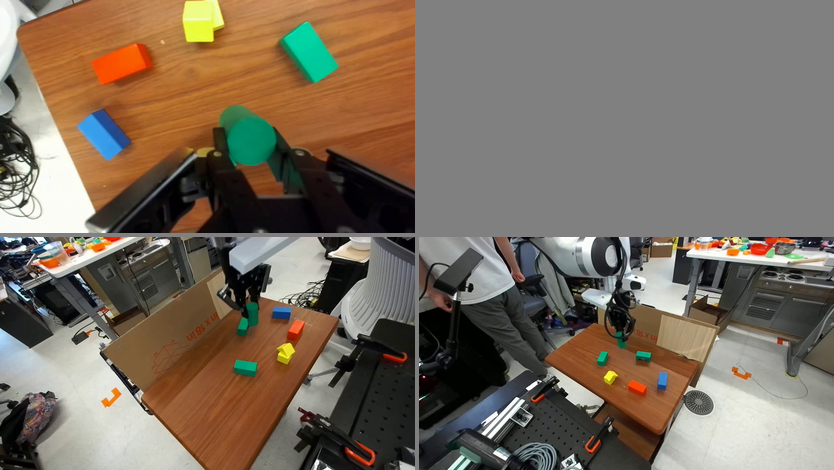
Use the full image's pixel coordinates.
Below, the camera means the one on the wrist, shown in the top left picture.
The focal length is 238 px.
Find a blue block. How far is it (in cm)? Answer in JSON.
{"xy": [103, 133], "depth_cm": 29.3}
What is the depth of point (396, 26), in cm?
26.0
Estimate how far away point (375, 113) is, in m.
0.283
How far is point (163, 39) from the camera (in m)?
0.290
